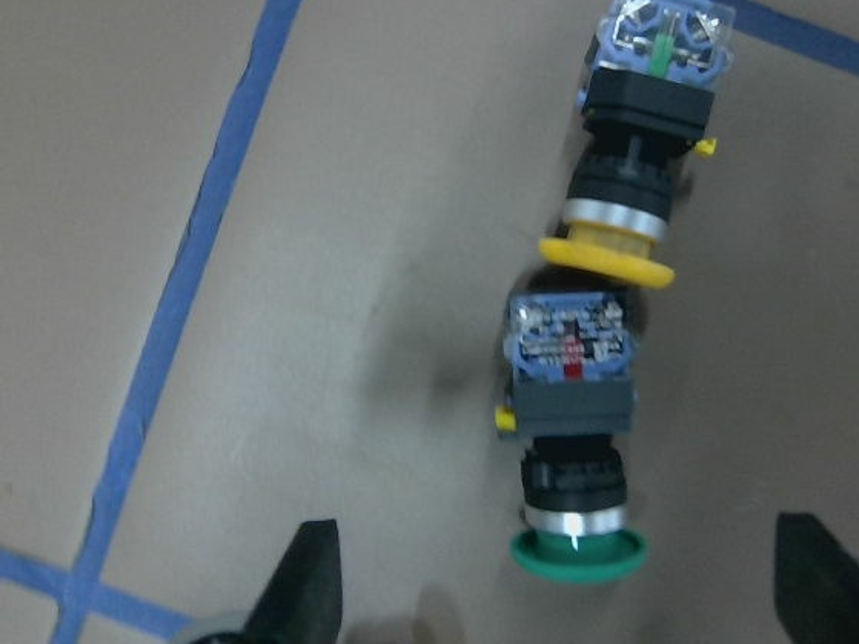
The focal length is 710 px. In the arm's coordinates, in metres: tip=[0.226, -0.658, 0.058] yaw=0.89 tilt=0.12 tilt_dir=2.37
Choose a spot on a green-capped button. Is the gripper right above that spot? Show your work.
Green-capped button: at (572, 498)
Spot straight below the gripper: (541, 490)
Offset right in the picture ≈ 0.008 m
Offset up in the picture ≈ -0.002 m
Picture right, in the arm's axes = (cos(yaw), sin(yaw)) = (cos(0.89), sin(0.89)) = (0.629, 0.777)
Picture up, in the arm's axes = (-sin(yaw), cos(yaw)) = (-0.777, 0.629)
Move = offset right × picture right + offset up × picture up = 0.008 × (0.629, 0.777) + (-0.002) × (-0.777, 0.629) = (0.007, 0.005) m
Target = tip + move = (0.226, -0.658) + (0.007, 0.005) = (0.233, -0.653) m
Distance to move = √(0.007² + 0.005²) = 0.009 m
Lined up (within 0.02 m)? 0.009 < 0.02, so yes
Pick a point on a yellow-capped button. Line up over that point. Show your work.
Yellow-capped button: at (630, 168)
Spot straight below the gripper: (541, 490)
Offset right in the picture ≈ 0.025 m
Offset up in the picture ≈ 0.086 m
Picture right, in the arm's axes = (cos(yaw), sin(yaw)) = (cos(0.89), sin(0.89)) = (0.629, 0.777)
Picture up, in the arm's axes = (-sin(yaw), cos(yaw)) = (-0.777, 0.629)
Move = offset right × picture right + offset up × picture up = 0.025 × (0.629, 0.777) + 0.086 × (-0.777, 0.629) = (-0.051, 0.074) m
Target = tip + move = (0.226, -0.658) + (-0.051, 0.074) = (0.175, -0.584) m
Distance to move = √((-0.051)² + 0.074²) = 0.090 m
Lined up before moving (within 0.02 m)? 0.090 ≥ 0.02, so no
